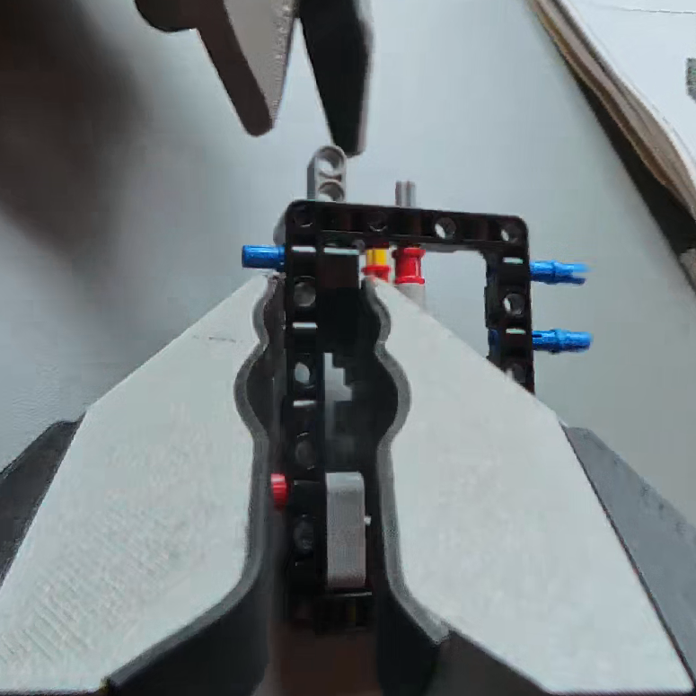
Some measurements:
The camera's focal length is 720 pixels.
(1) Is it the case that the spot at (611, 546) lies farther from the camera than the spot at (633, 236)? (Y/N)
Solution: N.
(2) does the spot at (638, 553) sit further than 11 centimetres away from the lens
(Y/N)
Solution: N.
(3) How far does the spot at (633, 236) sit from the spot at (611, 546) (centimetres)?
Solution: 21
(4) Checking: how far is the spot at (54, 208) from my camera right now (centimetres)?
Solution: 18
